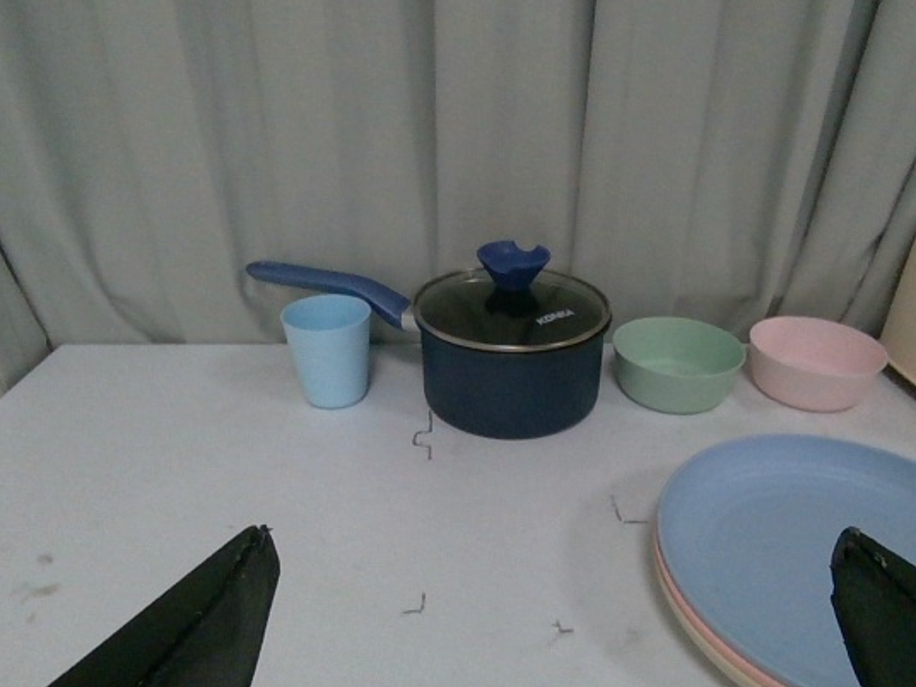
### Would you mind estimating how wide the green bowl at <667, 349> is?
about 4.3 inches

### In the real world, how wide is the blue cup?
about 2.5 inches

### Need the blue cup's length.
about 4.0 inches

### I'd like the distance from the camera to the blue plate.
about 18.3 inches

